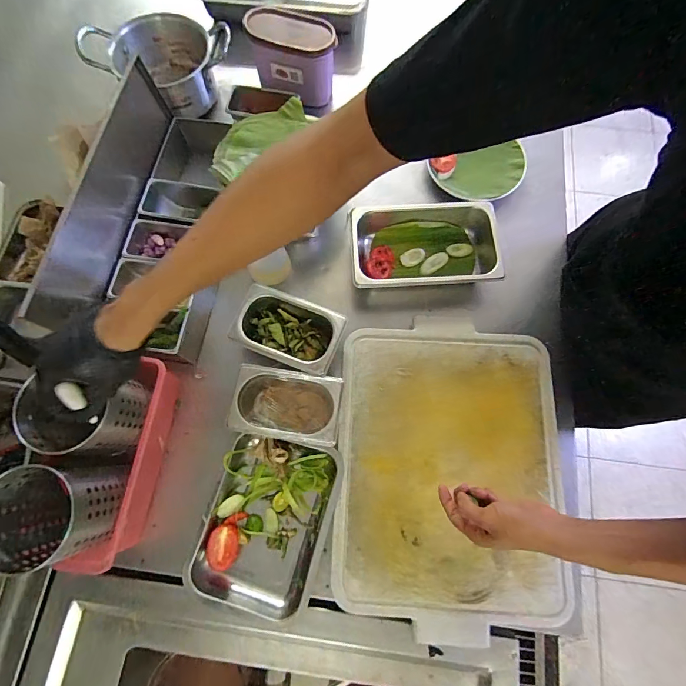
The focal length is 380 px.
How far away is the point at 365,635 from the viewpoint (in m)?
0.550

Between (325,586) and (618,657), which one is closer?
(325,586)

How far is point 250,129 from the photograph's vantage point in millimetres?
689

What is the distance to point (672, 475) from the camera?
136.0cm

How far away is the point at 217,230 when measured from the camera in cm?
35.0

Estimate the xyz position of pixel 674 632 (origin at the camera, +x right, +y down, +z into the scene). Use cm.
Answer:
(114.9, 100.5, 130.6)

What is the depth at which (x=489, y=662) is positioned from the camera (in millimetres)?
538

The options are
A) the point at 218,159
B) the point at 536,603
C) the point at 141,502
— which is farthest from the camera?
the point at 218,159

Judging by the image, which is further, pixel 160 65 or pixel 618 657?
pixel 618 657

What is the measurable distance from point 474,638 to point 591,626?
1.247 metres

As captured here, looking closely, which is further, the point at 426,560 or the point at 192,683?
the point at 192,683

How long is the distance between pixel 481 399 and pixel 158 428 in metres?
0.528

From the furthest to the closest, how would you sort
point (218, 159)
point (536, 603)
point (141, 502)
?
point (218, 159) > point (141, 502) > point (536, 603)

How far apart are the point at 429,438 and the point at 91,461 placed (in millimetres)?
495

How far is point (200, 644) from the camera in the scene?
553 millimetres

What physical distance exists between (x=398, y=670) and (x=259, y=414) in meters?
0.428

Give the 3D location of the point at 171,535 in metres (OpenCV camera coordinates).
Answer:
(-0.273, 0.306, 0.601)

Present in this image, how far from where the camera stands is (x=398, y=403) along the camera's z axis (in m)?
0.611

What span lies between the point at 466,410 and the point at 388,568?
0.261 meters

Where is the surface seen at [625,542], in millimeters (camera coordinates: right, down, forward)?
(298, 211, 399)

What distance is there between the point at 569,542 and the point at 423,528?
20.2cm

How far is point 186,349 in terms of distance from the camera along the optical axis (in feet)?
2.162

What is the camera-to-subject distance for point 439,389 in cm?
61.8
